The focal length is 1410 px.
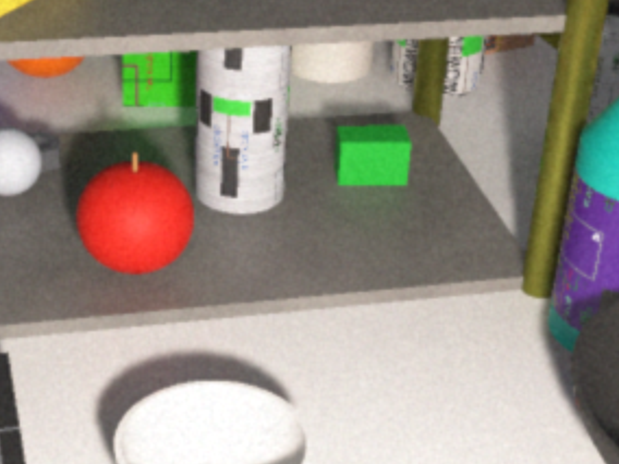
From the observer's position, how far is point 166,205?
73.7cm

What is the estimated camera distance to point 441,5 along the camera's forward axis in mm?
706

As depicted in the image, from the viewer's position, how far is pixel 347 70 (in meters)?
1.005

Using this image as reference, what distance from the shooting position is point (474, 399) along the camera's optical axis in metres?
0.703

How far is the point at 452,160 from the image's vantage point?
899mm

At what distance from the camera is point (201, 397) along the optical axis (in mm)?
646

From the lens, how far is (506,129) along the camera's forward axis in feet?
3.146

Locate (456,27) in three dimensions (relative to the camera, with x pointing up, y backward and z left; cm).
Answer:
(10.1, -69.3, -7.2)

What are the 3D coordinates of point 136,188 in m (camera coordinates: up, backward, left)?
(0.023, -0.735, 0.090)

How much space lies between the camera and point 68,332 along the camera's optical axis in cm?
73.1

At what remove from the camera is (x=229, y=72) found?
772mm
